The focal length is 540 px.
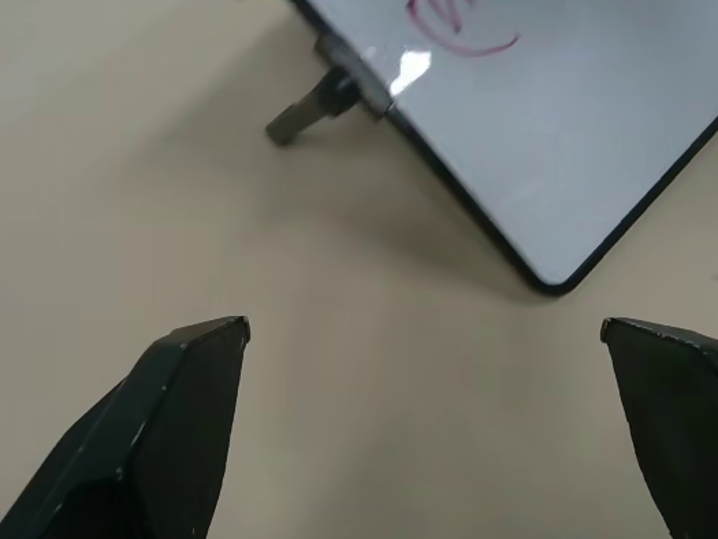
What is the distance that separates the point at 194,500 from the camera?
0.073 m

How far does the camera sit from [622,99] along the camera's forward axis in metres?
0.180

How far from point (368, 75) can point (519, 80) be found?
5.0 cm

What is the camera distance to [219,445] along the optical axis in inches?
3.34

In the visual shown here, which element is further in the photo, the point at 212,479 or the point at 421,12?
the point at 421,12

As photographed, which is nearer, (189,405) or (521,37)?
(189,405)

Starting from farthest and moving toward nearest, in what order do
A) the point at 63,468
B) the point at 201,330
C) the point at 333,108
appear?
the point at 333,108, the point at 201,330, the point at 63,468

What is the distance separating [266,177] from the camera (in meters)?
0.214

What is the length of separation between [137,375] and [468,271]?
136mm

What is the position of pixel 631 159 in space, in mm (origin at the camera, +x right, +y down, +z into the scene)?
(93, -38, 180)

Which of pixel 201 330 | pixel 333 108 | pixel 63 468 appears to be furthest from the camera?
pixel 333 108

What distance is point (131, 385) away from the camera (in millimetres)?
69

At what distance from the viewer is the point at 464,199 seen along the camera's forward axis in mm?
171

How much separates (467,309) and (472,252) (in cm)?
2.2

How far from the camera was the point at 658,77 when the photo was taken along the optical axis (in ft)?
0.600

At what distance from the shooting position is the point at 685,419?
2.92 inches

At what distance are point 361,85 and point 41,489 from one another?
0.132 m

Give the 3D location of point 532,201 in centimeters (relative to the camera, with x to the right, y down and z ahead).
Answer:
(5.6, -2.2, 17.3)

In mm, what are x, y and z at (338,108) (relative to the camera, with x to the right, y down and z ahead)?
(-6, -48, 162)

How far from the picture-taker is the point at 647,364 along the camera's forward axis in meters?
0.086

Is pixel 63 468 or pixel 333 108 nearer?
pixel 63 468

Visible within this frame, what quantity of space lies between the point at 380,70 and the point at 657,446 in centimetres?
12.6

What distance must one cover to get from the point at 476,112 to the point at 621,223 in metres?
0.063
